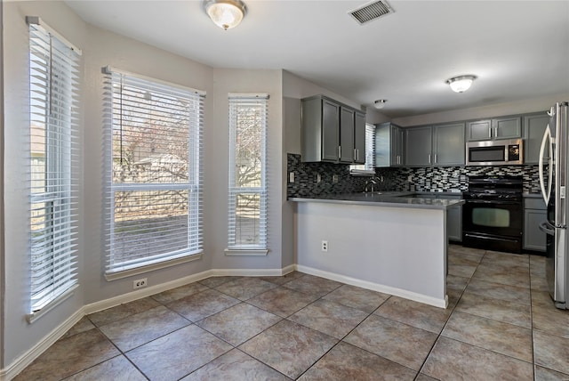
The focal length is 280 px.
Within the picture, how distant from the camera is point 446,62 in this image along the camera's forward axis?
3.06 metres

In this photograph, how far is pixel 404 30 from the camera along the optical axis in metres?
2.41

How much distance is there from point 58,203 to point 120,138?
74 cm

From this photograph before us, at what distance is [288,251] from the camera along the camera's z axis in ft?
11.2

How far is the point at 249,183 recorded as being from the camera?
325 cm

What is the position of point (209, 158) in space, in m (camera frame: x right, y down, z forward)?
(-0.84, -0.35, 3.16)

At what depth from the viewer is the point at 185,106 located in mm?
2945

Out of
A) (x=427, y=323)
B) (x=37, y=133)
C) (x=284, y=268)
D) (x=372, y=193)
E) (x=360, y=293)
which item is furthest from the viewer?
(x=372, y=193)

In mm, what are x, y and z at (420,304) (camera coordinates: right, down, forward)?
(1226, 1026, 2533)

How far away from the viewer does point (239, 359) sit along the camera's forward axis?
5.78 feet

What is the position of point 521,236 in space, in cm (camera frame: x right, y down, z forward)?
(356, 69, 424)

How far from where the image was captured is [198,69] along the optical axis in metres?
3.06

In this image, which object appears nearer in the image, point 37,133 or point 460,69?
point 37,133

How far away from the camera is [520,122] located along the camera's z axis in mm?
4395

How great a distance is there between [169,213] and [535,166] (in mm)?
5431

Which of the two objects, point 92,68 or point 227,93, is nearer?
point 92,68

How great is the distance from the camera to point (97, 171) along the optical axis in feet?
7.77

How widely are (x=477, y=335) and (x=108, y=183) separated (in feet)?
10.3

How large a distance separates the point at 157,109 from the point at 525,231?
17.3 feet

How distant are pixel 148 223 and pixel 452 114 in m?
5.29

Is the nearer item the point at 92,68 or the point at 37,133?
the point at 37,133

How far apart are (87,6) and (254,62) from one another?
1.49 m

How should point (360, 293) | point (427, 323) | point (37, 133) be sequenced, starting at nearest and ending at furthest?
point (37, 133) → point (427, 323) → point (360, 293)
